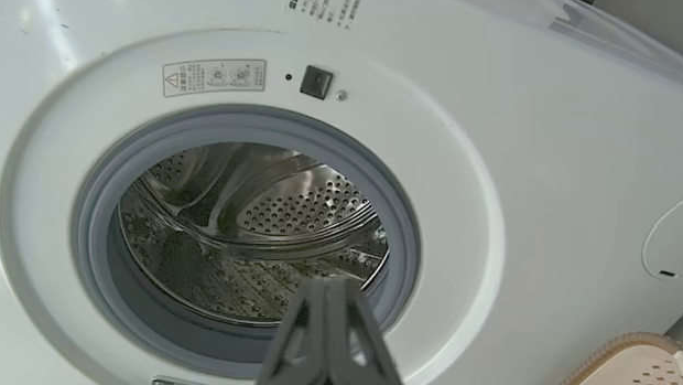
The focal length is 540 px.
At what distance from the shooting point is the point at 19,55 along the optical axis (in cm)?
40.5

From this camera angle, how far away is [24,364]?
565 mm

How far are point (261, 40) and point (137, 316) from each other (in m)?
0.334

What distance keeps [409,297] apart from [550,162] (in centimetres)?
19.4

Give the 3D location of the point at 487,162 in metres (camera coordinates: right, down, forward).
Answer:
(0.120, -0.024, 0.466)

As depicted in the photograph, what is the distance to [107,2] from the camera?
38.8 centimetres

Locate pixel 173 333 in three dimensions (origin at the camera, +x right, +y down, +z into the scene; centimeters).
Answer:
(-19.5, 16.1, 60.3)

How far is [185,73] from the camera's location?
43.4cm

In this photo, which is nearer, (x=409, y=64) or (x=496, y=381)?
(x=409, y=64)

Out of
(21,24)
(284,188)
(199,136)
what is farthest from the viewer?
(284,188)

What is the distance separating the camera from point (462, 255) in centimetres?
53.5

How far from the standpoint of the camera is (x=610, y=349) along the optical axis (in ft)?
1.641

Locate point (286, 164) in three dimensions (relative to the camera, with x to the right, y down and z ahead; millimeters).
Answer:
(-93, -45, 912)

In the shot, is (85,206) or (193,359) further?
(193,359)

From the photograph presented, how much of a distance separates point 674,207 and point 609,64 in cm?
16.6

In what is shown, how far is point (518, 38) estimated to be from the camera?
0.415 metres

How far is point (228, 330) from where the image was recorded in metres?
0.652

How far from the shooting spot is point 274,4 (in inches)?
15.46

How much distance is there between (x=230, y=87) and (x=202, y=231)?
0.566 m

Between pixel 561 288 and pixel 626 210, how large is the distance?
98mm

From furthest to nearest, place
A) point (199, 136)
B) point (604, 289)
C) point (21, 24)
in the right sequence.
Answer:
point (604, 289), point (199, 136), point (21, 24)

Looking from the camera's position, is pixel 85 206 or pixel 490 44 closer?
pixel 490 44

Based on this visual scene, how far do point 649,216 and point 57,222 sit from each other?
1.786 ft
